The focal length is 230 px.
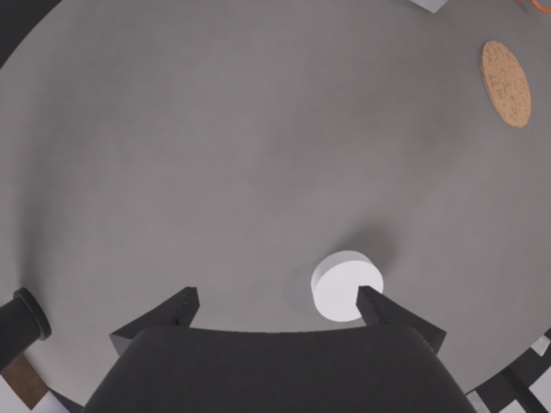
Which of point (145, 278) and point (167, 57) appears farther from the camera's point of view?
point (145, 278)

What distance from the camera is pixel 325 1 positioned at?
0.12 m

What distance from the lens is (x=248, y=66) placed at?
0.13m

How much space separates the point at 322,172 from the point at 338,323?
0.392ft

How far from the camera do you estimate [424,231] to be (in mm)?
148

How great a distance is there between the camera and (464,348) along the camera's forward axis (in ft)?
0.56

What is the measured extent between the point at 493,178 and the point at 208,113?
238 millimetres

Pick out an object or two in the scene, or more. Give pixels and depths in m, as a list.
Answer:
- cap [343,284]: 0.138 m
- coaster [501,87]: 0.117 m

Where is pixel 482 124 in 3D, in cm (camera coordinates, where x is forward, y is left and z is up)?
(13.0, -17.4, 6.9)

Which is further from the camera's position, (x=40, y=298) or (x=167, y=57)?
(x=40, y=298)

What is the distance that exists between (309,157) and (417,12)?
16.1 centimetres

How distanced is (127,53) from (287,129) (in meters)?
0.15

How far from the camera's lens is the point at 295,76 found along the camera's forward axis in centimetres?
13.2

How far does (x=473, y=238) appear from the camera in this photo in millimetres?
148

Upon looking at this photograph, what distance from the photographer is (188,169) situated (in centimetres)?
14.5

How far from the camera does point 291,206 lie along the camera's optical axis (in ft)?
0.48

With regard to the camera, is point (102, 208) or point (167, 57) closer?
point (167, 57)

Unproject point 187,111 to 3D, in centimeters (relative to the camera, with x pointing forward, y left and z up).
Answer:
(13.8, 5.9, 6.4)
